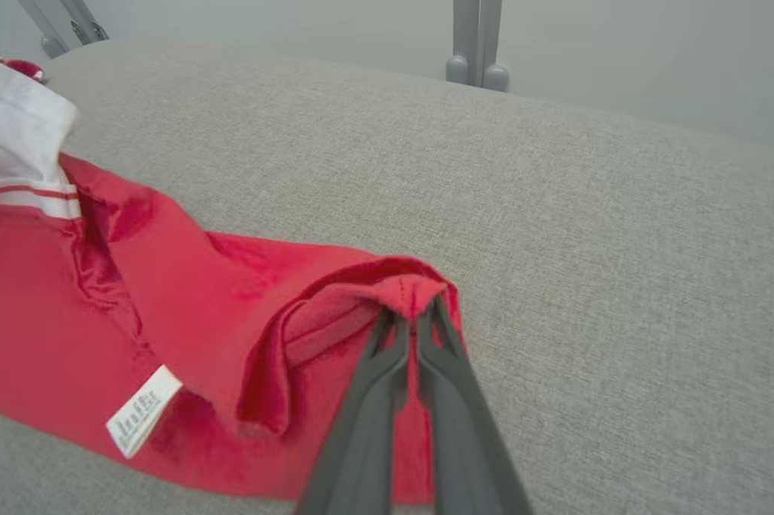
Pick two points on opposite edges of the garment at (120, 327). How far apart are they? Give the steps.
True size ≈ 13.7 cm
Edges: (68, 439), (179, 206)
Size in pixels = √((179 - 68)² + (439 - 206)²) = 258 px
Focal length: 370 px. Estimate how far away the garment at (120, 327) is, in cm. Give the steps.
Distance from the camera = focal length · true size / size in pixels = 370 · 13.7 / 258 = 19.6 cm
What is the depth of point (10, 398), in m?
0.195
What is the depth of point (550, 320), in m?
0.190
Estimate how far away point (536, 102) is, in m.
0.317
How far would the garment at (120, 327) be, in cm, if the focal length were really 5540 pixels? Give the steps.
Distance from the camera = focal length · true size / size in pixels = 5540 · 13.7 / 258 = 294.2 cm
